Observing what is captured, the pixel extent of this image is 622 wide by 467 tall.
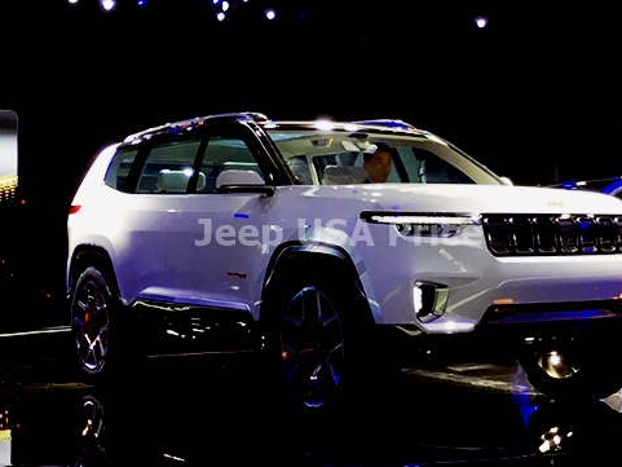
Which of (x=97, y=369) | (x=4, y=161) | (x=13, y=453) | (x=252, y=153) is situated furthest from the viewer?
(x=4, y=161)

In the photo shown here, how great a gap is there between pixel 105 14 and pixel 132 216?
6818 mm

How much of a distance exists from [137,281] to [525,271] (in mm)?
3468

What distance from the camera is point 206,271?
748cm

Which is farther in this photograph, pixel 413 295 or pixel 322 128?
pixel 322 128

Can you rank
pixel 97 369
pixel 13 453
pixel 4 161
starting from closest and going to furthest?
pixel 13 453 < pixel 97 369 < pixel 4 161

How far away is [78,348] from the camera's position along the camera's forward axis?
30.5 ft

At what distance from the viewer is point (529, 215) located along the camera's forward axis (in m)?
6.22

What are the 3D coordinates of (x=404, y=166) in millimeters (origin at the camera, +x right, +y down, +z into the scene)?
(711, -514, 8399)

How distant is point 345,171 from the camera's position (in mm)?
7165

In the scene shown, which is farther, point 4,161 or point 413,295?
point 4,161

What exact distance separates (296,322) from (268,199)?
83 cm

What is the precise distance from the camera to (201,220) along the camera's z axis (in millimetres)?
7568

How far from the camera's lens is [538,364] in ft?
25.5

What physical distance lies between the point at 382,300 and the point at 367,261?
23 centimetres

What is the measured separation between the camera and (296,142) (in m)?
7.77

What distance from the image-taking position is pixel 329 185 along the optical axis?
21.9 ft

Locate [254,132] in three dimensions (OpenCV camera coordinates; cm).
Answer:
(-38, -68, 743)

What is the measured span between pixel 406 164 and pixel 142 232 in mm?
2063

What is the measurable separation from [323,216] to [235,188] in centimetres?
74

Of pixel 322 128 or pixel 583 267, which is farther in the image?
pixel 322 128

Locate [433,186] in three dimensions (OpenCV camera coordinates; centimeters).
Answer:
(72, -27, 644)

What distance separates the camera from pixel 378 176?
809 centimetres
